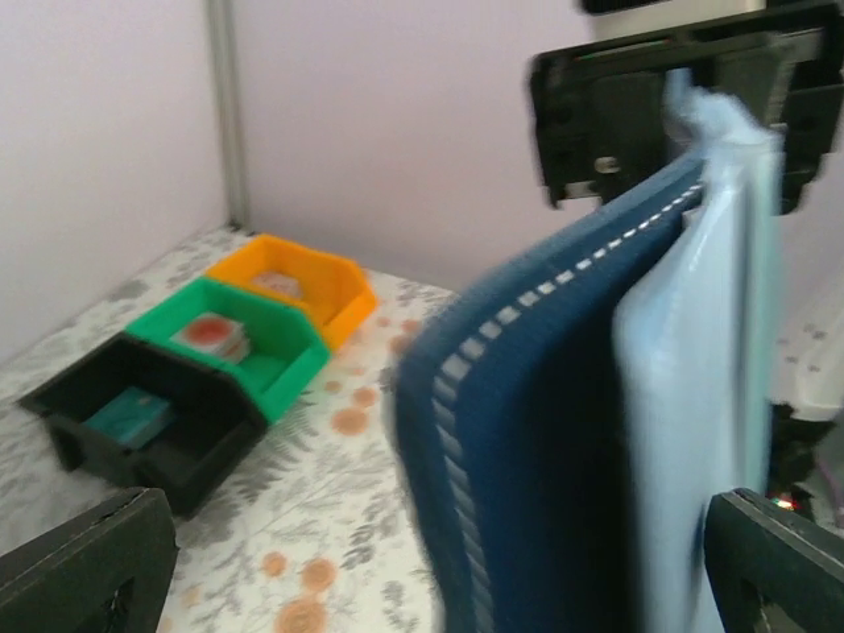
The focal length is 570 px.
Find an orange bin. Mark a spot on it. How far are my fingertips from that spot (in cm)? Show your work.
Where the fingertips would meet: at (440, 521), depth ≈ 9.5 cm
Orange bin: at (339, 300), depth ≈ 75.8 cm
Forward = object depth - fingertip depth = 75.8 - 9.5 = 66.3 cm
Right of the fingertips ≈ -12.1 cm
Down from the fingertips ≈ -5.4 cm
Distance = √(forward² + right² + down²) = √(66.3² + (-12.1)² + (-5.4)²) = 67.6 cm
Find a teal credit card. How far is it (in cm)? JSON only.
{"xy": [133, 418], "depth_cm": 56.9}
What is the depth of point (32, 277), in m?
0.641
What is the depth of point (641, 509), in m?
0.074
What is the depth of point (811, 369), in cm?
45.6
